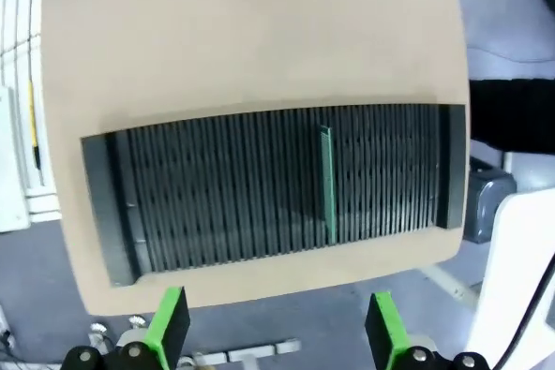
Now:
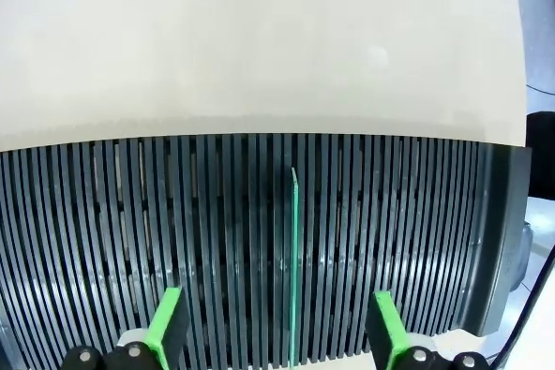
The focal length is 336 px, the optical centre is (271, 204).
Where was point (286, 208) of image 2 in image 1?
[319, 148]
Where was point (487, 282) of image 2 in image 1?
[446, 193]
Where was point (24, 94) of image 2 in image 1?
[147, 90]
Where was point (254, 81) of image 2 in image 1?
[292, 79]
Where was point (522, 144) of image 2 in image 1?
[465, 103]
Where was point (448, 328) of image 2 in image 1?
[426, 225]
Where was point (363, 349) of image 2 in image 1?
[370, 237]
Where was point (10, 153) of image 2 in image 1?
[146, 127]
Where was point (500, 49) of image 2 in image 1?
[444, 41]
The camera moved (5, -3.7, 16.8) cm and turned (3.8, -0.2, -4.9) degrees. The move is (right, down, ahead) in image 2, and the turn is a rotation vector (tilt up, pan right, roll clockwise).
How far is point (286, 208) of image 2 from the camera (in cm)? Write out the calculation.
Match in image 1: (319, 148)
Lens distortion: small
Corrected for the turn = (319, 148) rotated by (-3.8, 0.2, 4.9) degrees = (323, 175)
Shift in x = 323 - 286 = 37 px
Pixels from centre = 323 - 271 = 52 px
Depth = (focal length · move right - pixels from centre · move ahead) / shift = (336 · 5 - 52 · 16.8) / 37 = (1680 - 873.6) / 37 = 806.4 / 37 = 21.8 cm
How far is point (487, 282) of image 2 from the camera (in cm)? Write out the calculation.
Match in image 1: (446, 193)
Lens distortion: too large to triangulate
Estimated depth ≈ 25.0 cm
